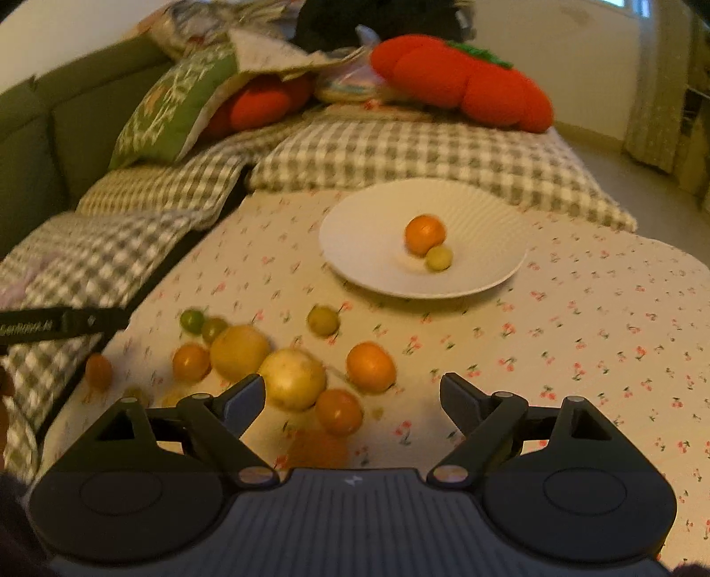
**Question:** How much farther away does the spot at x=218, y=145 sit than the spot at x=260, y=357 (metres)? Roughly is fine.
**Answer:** About 0.25 m.

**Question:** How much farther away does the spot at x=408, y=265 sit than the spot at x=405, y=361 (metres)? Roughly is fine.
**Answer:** About 0.07 m.

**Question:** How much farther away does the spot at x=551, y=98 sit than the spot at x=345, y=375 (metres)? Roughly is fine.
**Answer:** About 1.34 m.

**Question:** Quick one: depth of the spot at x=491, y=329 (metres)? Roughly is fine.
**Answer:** About 0.27 m from the camera.

